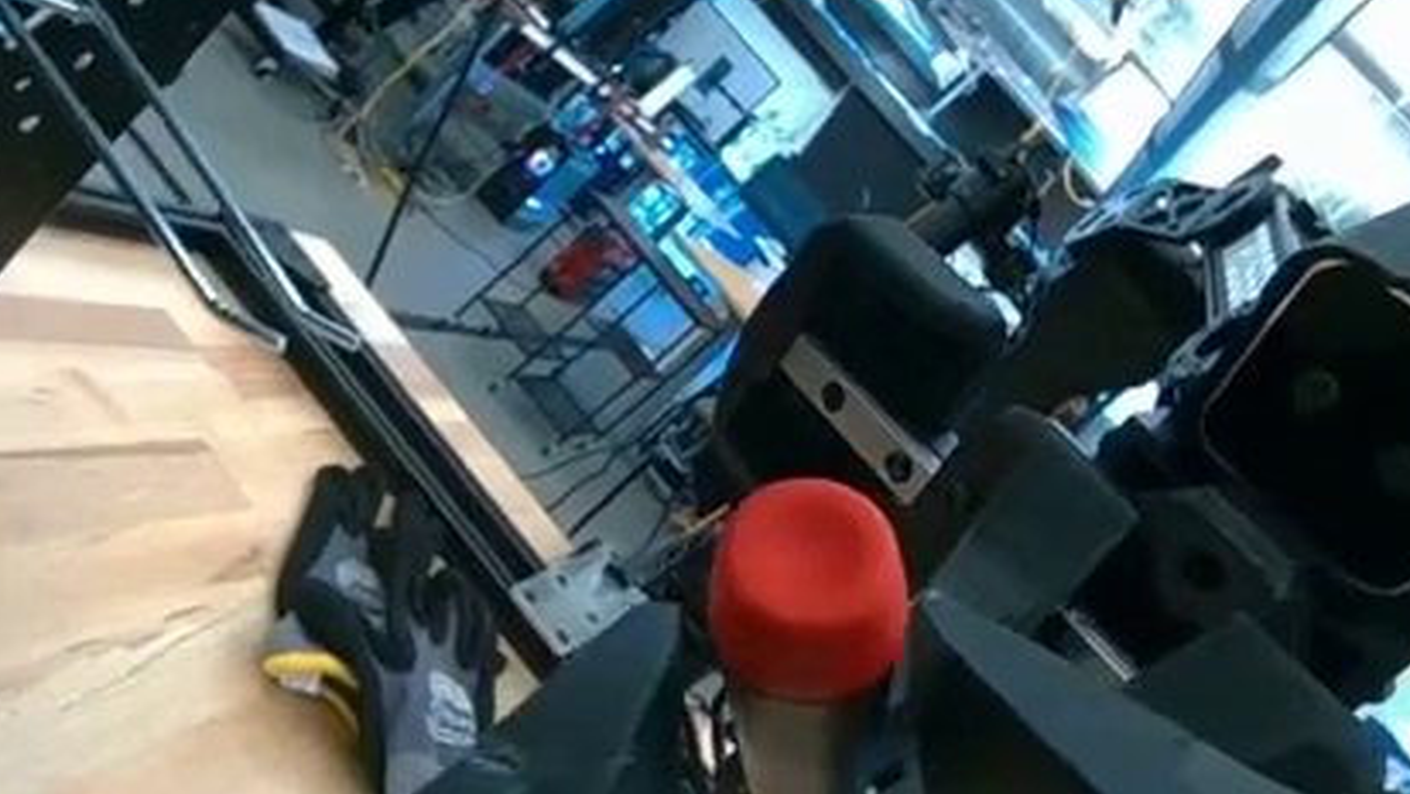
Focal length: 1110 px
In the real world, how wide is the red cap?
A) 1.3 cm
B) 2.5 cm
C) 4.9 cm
A
